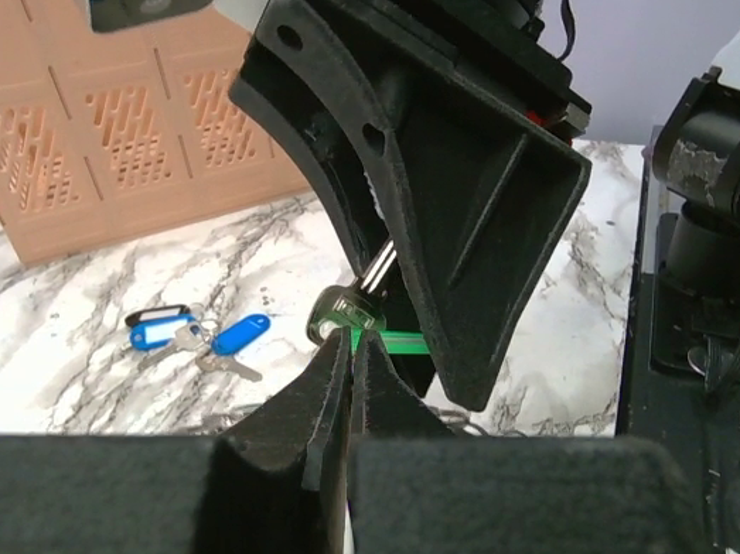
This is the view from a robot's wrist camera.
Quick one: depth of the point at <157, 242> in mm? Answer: 524 mm.
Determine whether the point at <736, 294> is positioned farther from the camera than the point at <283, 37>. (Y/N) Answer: Y.
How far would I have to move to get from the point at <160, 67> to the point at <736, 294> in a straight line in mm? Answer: 475 mm.
